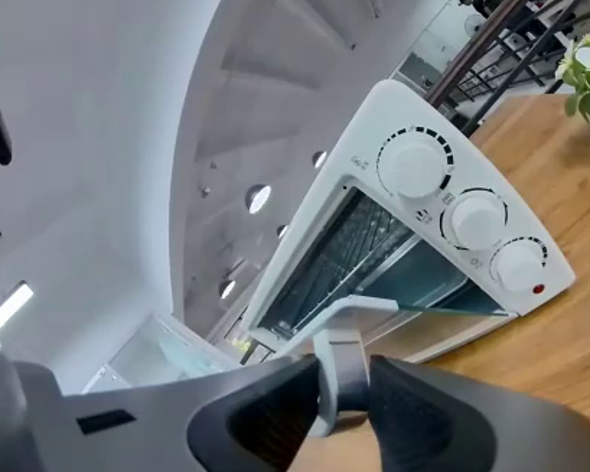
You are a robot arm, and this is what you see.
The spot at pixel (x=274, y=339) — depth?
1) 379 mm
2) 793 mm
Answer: 1)
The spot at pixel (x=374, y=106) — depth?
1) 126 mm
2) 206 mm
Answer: 1)
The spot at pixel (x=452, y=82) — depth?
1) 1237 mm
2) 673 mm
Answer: 2)
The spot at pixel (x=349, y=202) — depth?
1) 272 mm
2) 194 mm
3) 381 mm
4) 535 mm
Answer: 2)
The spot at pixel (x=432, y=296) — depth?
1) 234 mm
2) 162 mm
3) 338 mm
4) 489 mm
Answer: 1)
